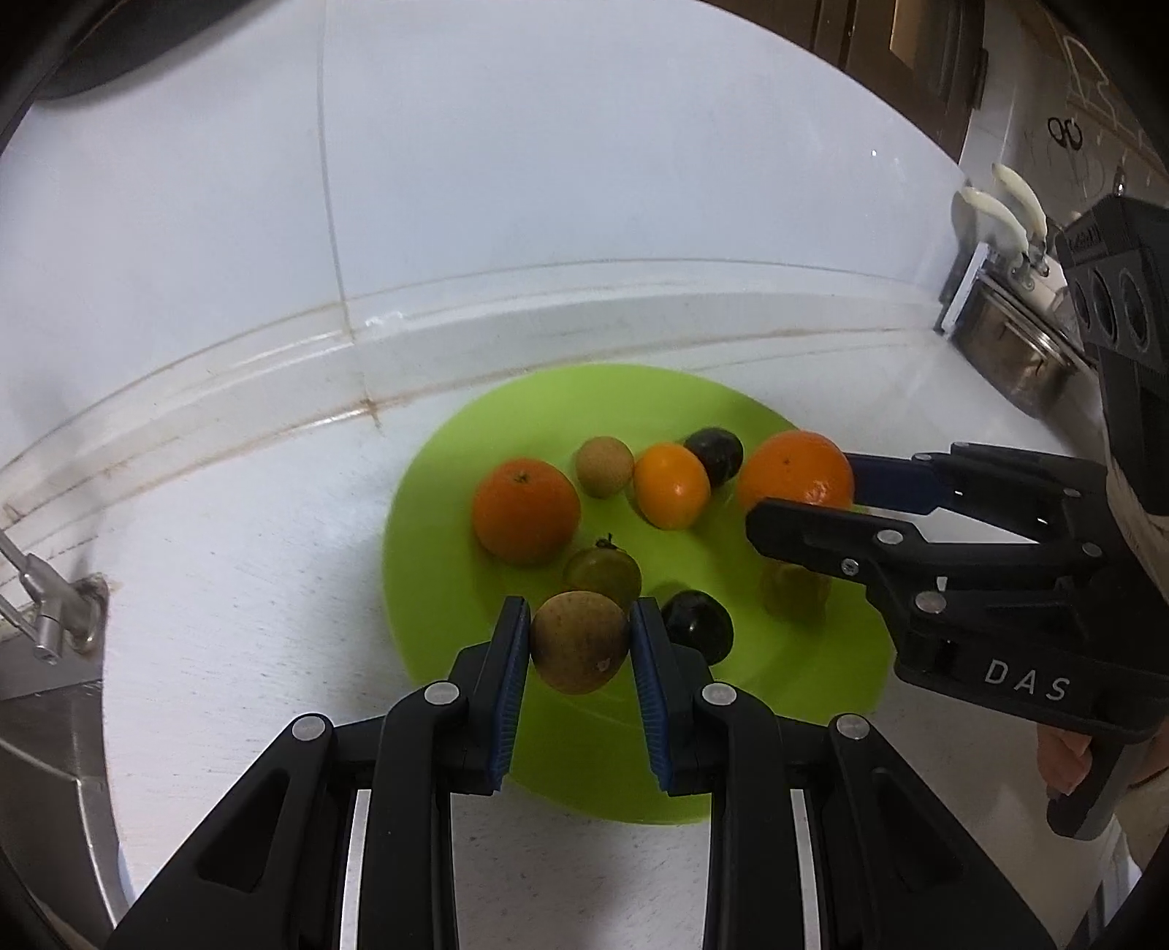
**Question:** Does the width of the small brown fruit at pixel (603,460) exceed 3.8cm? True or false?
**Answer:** false

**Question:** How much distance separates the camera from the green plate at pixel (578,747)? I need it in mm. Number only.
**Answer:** 123

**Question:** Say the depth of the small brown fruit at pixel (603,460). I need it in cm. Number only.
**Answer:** 18.7

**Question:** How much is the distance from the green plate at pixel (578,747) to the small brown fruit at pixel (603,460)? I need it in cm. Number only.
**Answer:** 11.3

